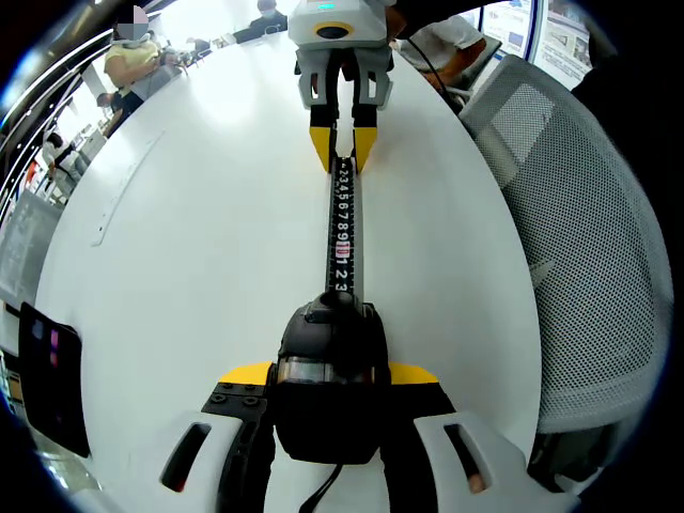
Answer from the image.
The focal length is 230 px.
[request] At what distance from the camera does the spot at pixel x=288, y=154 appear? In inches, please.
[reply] 9.7 inches from the camera.
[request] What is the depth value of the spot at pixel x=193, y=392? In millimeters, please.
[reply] Around 140 millimeters.
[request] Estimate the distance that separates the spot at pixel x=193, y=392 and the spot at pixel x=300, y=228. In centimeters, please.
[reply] Around 17.9 centimeters.
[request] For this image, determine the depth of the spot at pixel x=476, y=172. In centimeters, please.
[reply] About 22.0 centimeters.
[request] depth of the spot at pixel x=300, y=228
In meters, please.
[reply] Depth: 0.204 meters.
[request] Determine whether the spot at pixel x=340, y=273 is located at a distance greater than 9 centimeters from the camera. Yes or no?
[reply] Yes
